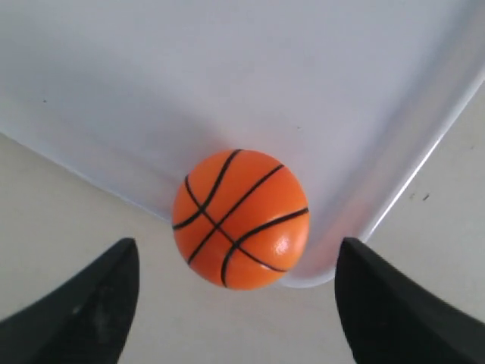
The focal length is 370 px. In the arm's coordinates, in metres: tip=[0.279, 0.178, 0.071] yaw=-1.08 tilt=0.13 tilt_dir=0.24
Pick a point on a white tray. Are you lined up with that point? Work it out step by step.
White tray: at (227, 83)
Where the gripper would land: (237, 241)
Offset right in the image: about -0.004 m
Offset up in the image: about 0.056 m
Image right, in the arm's axes = (cos(yaw), sin(yaw)) = (cos(-1.08), sin(-1.08)) = (0.471, -0.882)
Image up, in the arm's axes = (-sin(yaw), cos(yaw)) = (0.882, 0.471)
Move = offset right * image right + offset up * image up = -0.004 * (0.471, -0.882) + 0.056 * (0.882, 0.471) = (0.048, 0.030) m
Target = tip + move = (0.279, 0.178) + (0.048, 0.030) = (0.327, 0.208) m
Distance to move = sqrt(0.048^2 + 0.030^2) = 0.057 m
Lined up (within 0.02 m)? 0.057 >= 0.02, so no
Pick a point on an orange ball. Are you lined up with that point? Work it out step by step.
Orange ball: at (240, 220)
Where the gripper would land: (237, 241)
Offset right in the image: about 0.001 m
Offset up in the image: about 0.008 m
Image right, in the arm's axes = (cos(yaw), sin(yaw)) = (cos(-1.08), sin(-1.08)) = (0.471, -0.882)
Image up, in the arm's axes = (-sin(yaw), cos(yaw)) = (0.882, 0.471)
Move = offset right * image right + offset up * image up = 0.001 * (0.471, -0.882) + 0.008 * (0.882, 0.471) = (0.008, 0.003) m
Target = tip + move = (0.279, 0.178) + (0.008, 0.003) = (0.287, 0.181) m
Distance to move = sqrt(0.008^2 + 0.003^2) = 0.009 m
Lined up (within 0.02 m)? 0.009 < 0.02, so yes
